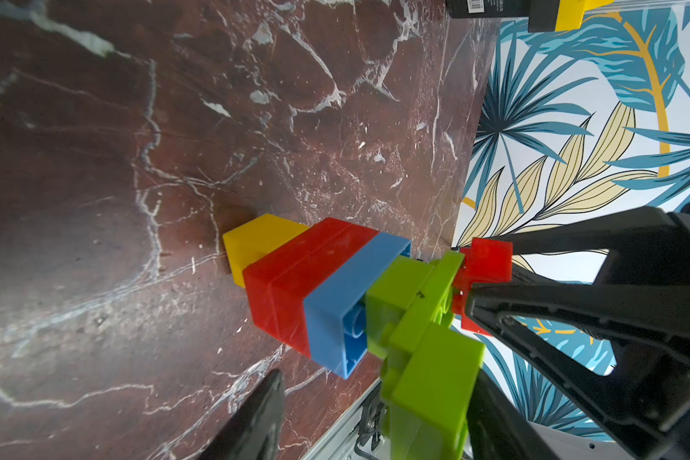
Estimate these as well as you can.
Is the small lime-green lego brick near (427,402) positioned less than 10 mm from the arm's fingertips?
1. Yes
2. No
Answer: 2.
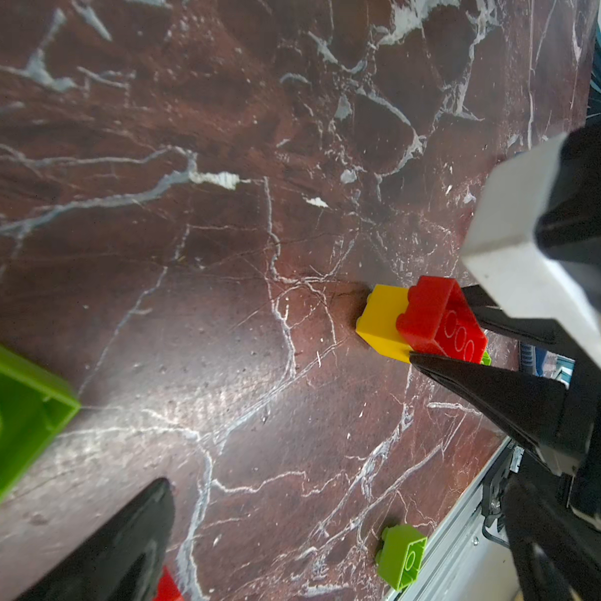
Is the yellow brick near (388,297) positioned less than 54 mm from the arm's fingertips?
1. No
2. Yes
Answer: 1.
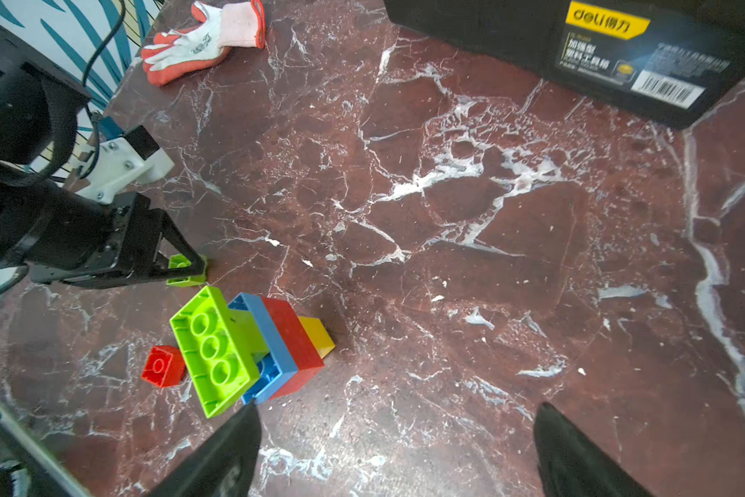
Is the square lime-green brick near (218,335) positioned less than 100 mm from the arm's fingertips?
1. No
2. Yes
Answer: 1.
